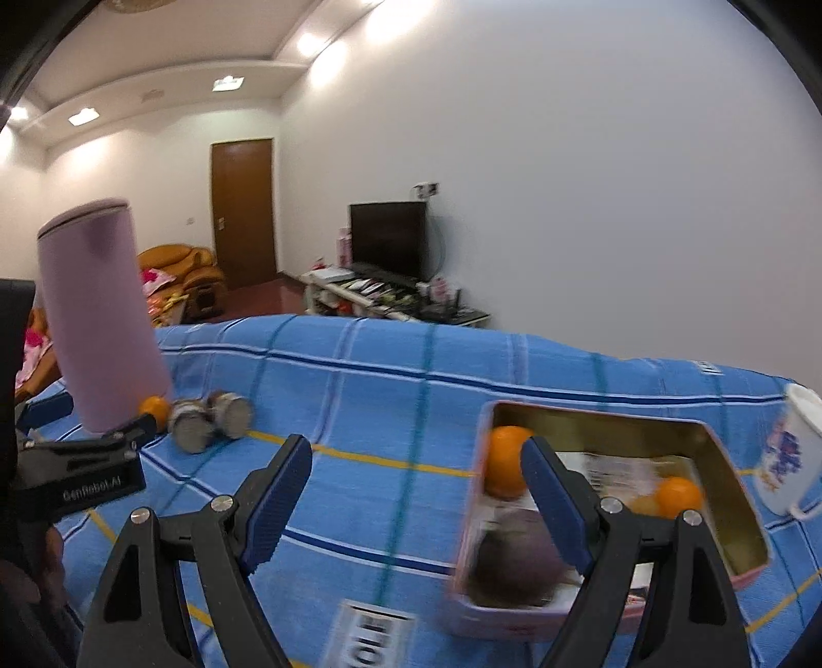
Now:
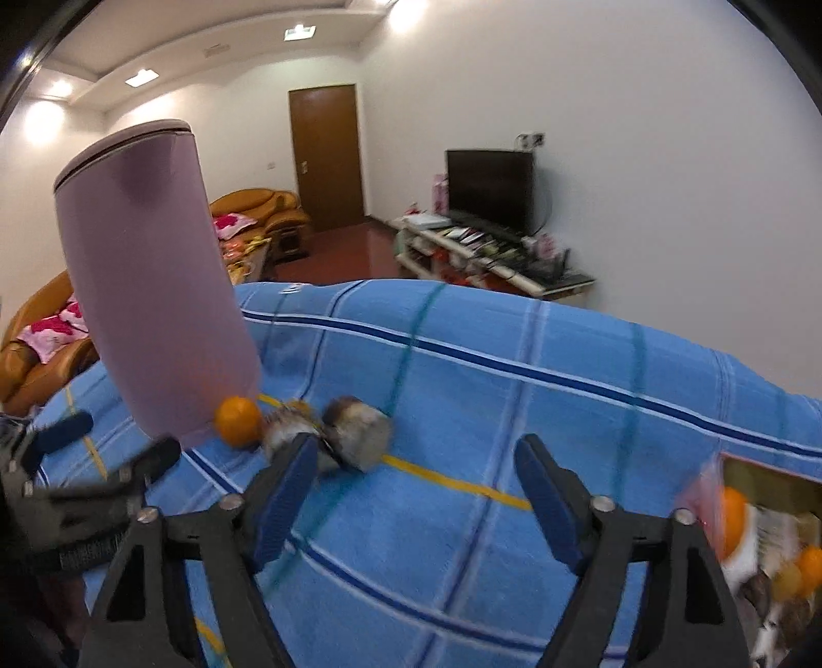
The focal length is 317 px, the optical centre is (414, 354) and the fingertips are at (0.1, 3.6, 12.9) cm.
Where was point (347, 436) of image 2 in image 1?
[218, 410]
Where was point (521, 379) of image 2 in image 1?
[336, 370]
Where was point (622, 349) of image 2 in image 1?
[415, 341]
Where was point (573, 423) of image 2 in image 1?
[375, 396]
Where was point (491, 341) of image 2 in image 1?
[317, 348]
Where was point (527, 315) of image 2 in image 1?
[346, 328]
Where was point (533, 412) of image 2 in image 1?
[345, 391]
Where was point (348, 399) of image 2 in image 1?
[222, 391]
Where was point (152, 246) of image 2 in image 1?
[105, 289]
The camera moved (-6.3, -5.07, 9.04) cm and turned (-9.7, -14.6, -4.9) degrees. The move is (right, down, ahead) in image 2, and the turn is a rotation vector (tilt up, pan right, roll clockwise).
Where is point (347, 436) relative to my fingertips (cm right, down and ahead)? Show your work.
Match in image 1: (218, 410)
Lens distortion: large, but it has little effect on this depth
Without the rotation = (218, 410) rotated by (9.7, 14.6, 4.9) degrees = (316, 341)
Parallax in y = 341 - 436 = -95 px
Pixels from centre = 341 - 354 = -13 px
Depth = (focal length * move down - pixels from centre * move ahead) / parallax = (317 * (-5.07) - (-13) * 9.04) / (-95) = (-1607.19 - (-117.52)) / (-95) = -1489.67 / (-95) = 15.7 cm
Right of the camera ≈ -3.5 cm
Down from the camera ≈ 4.3 cm
From the fingertips = (right, down, depth) - fingertips = (-3.5, 4.3, 15.7) - (0.1, 3.6, 12.9) = (-3.6, 0.7, 2.8) cm
Would the fingertips close on that exact spot? no
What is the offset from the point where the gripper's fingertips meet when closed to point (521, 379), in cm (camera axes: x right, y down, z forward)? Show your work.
Match in image 1: (336, 370)
Lens distortion: too large to triangulate
Estimated depth ≈ 18.8 cm
Right of the camera ≈ 6.7 cm
Down from the camera ≈ 1.6 cm
From the fingertips = (right, down, depth) - fingertips = (6.7, 1.6, 18.8) - (0.1, 3.6, 12.9) = (6.6, -2.0, 5.9) cm
Would the fingertips close on that exact spot? no
